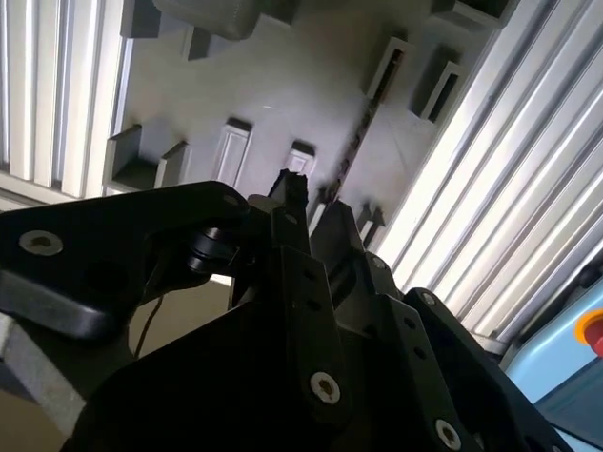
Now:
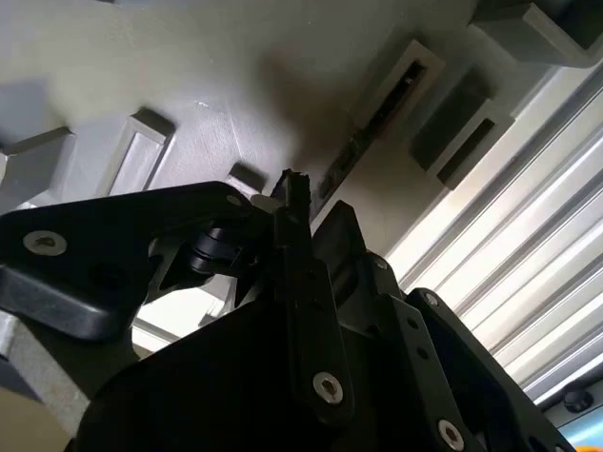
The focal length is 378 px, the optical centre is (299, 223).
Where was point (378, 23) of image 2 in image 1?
[369, 29]
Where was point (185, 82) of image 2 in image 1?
[254, 95]
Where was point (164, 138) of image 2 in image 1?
[247, 133]
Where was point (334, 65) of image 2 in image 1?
[346, 62]
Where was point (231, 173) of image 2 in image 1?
[292, 148]
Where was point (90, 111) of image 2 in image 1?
[198, 127]
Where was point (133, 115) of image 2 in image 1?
[226, 123]
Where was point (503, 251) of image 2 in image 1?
[498, 167]
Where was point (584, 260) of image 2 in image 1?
[564, 162]
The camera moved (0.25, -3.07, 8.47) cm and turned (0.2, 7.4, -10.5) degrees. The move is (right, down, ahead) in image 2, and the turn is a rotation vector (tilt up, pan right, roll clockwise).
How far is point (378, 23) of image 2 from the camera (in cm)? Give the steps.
Same point in image 1: (369, 29)
Lens distortion: small
With the camera's turn undone = (369, 29) rotated by (-0.2, -7.4, 10.5) degrees = (353, 46)
Shift in x = 353 - 378 = -25 px
Pixels from centre = 353 - 299 = 54 px
Depth = (focal length * move right - pixels from centre * move ahead) / shift = (378 * 0.25 - 54 * 8.47) / (-25) = (94.5 - 457.38) / (-25) = -362.88 / (-25) = 14.5 cm
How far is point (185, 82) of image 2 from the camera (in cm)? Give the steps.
Same point in image 1: (254, 95)
Lens distortion: small
With the camera's turn undone = (254, 95) rotated by (-0.2, -7.4, 10.5) degrees = (229, 83)
Shift in x = 229 - 185 = 44 px
Pixels from centre = 229 - 299 = -70 px
Depth = (focal length * move right - pixels from centre * move ahead) / shift = (378 * 0.25 - (-70) * 8.47) / 44 = (94.5 - (-592.9)) / 44 = 687.4 / 44 = 15.6 cm
